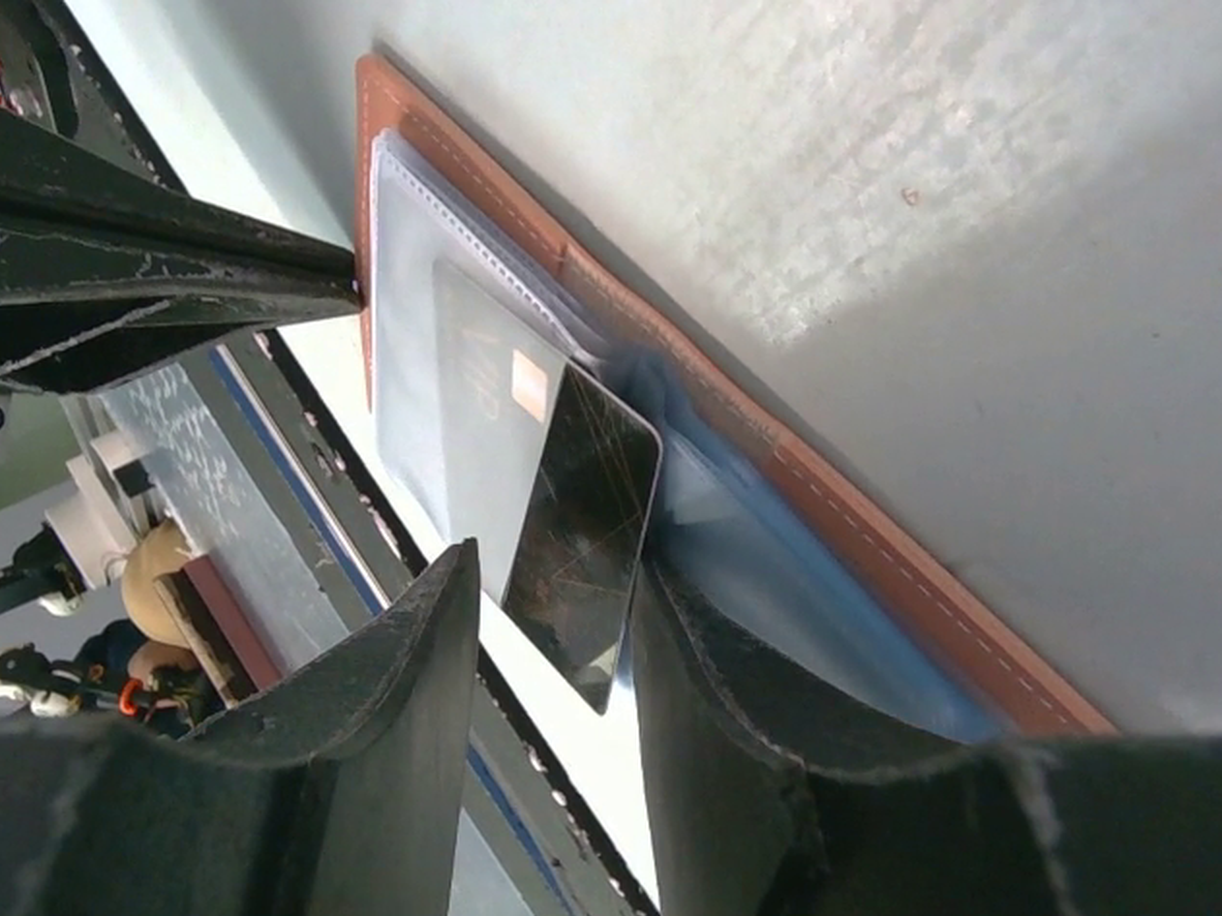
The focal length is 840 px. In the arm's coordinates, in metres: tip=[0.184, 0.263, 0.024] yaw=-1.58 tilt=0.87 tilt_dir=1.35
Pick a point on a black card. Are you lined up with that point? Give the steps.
Black card: pixel (587, 514)
Going straight down, the gripper lands at: (573, 547)
Error right in the picture ~ 0.003 m
Error up in the picture ~ 0.010 m
Picture right, in the arm's axes = (cos(yaw), sin(yaw)) = (cos(-1.58), sin(-1.58)) = (-0.009, -1.000)
Picture up, in the arm's axes = (-sin(yaw), cos(yaw)) = (1.000, -0.009)
Move = error right * picture right + error up * picture up = 0.003 * (-0.009, -1.000) + 0.010 * (1.000, -0.009) = (0.010, -0.003) m
New position = tip + move = (0.184, 0.263) + (0.010, -0.003) = (0.194, 0.260) m
Length of the move = sqrt(0.010**2 + (-0.003)**2) = 0.010 m
Lined up (within 0.02 m)? 0.010 < 0.02, so yes
